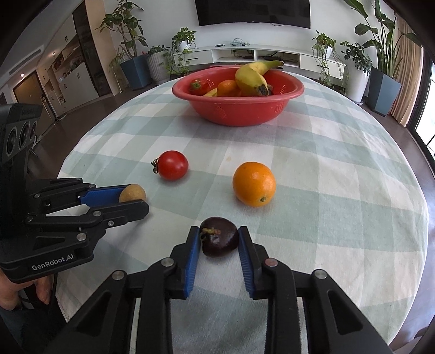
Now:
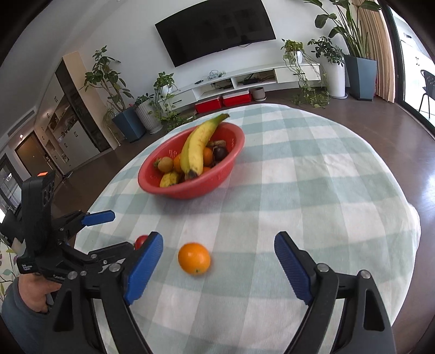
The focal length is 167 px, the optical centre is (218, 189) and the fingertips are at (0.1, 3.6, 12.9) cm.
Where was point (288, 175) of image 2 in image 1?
[335, 134]
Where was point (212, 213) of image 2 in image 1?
[264, 144]
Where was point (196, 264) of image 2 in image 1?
[262, 190]
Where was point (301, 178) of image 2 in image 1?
[346, 141]
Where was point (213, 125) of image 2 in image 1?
[265, 67]
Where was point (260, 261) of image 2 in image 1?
[324, 202]
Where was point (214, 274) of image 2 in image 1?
[274, 210]
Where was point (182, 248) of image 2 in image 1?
[242, 167]
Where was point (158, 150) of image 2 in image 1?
[196, 75]
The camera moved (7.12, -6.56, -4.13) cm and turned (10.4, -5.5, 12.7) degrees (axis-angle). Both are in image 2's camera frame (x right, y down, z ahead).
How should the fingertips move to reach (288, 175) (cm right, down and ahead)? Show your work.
Same point in image 1: (335, 134)
Lens distortion: too large to triangulate
Depth by eye ≈ 23.4 cm
Right of the camera ≈ 10.5 cm
Down from the camera ≈ -2.1 cm
From the fingertips = (right, down, depth) - fingertips = (10.5, -2.1, 23.4) - (0.1, 3.6, 12.9) = (10.4, -5.7, 10.5) cm
Between the fingers? no
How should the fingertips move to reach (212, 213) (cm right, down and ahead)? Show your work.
Same point in image 1: (264, 144)
Lens distortion: small
With the camera's turn undone = (264, 144) rotated by (-10.4, 5.5, -12.7) degrees = (272, 164)
Disparity in x = 272 - 212 = 60 px
Pixels from centre = 272 - 218 = 54 px
Depth = (focal length * move right - pixels from centre * move ahead) / disparity = (167 * 7.12 - 54 * (-4.13)) / 60 = (1189.04 - (-223.02)) / 60 = 1412.06 / 60 = 23.5 cm
Right of the camera = (x - centre x) * depth / focal length = (212 - 218) * 23.5 / 167 = -0.8 cm
Down from the camera = (y - centre y) * depth / focal length = (213 - 189) * 23.5 / 167 = 3.4 cm
From the fingertips = (right, down, depth) - fingertips = (-0.8, 3.4, 23.5) - (0.1, 3.6, 12.9) = (-0.9, -0.2, 10.6) cm
Between the fingers? no
